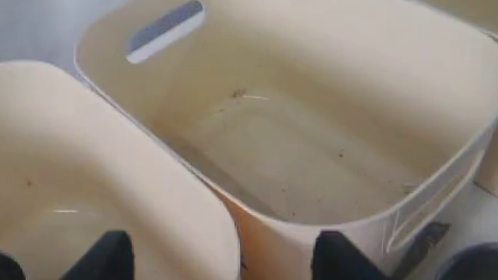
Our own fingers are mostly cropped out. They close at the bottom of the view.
Input: How far is the cream plastic tub at (61, 173) from me, looking through this camera (millimeters)?
Output: 419 millimeters
Input: Identify whether the cream plastic tub at (61, 173) is left or right of the gripper in the image.
Output: left
